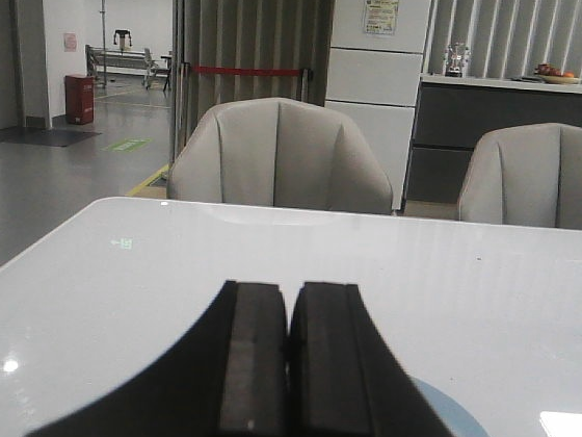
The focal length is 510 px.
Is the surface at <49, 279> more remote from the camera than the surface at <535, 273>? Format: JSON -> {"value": false}
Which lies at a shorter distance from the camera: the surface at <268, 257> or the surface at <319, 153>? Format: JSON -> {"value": "surface at <268, 257>"}
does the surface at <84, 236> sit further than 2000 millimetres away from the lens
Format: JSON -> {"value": false}
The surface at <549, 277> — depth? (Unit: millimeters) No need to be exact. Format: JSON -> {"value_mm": 696}
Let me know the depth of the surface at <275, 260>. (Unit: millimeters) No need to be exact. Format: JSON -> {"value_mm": 688}
